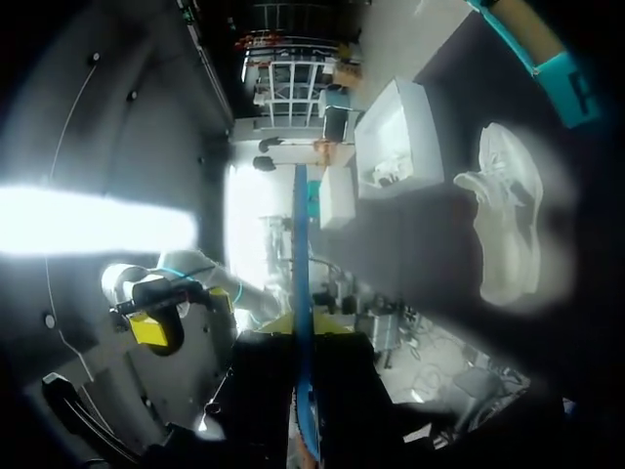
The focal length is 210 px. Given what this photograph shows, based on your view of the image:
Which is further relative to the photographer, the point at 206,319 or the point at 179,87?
the point at 206,319

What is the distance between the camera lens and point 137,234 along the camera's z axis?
205.5cm

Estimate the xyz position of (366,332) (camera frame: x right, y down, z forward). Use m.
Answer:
(0.622, 0.998, 1.896)

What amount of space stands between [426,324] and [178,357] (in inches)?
150.34

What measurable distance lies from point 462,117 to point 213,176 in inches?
190.19

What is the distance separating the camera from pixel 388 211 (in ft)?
2.384

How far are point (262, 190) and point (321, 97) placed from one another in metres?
2.365

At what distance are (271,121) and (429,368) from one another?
522.7 cm

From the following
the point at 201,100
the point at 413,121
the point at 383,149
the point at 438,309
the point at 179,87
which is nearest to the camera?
the point at 413,121

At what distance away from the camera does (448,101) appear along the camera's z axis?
1.053 feet

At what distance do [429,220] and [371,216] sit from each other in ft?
1.344

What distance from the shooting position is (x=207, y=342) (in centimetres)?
386.1

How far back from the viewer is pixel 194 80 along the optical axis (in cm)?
252.0

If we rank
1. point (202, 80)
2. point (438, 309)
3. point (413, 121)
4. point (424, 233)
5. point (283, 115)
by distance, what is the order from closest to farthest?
point (413, 121), point (438, 309), point (424, 233), point (202, 80), point (283, 115)

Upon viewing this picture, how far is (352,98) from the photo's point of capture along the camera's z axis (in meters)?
2.871

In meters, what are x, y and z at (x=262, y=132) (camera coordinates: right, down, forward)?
(-1.075, -2.515, 4.500)

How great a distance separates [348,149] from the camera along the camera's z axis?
316.4 centimetres

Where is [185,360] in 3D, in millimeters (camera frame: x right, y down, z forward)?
(-2304, 2360, 2892)

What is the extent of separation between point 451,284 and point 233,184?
469.3cm

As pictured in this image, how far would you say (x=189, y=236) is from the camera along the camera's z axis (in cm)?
356.3

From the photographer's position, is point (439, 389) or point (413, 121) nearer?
point (413, 121)

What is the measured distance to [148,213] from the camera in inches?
89.27

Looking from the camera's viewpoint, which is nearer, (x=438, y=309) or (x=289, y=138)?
(x=438, y=309)
